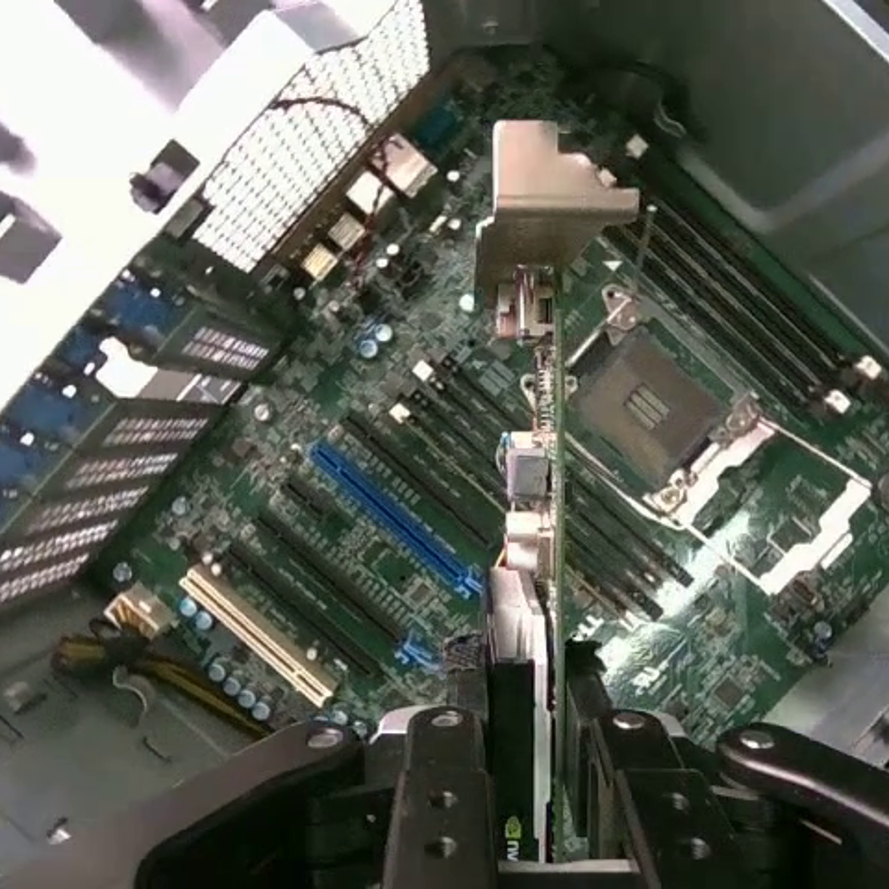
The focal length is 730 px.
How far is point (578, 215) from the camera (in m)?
0.119
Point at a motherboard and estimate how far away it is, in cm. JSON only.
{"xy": [749, 500], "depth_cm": 34.0}
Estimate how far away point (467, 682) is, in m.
0.131
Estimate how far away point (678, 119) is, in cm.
31.1
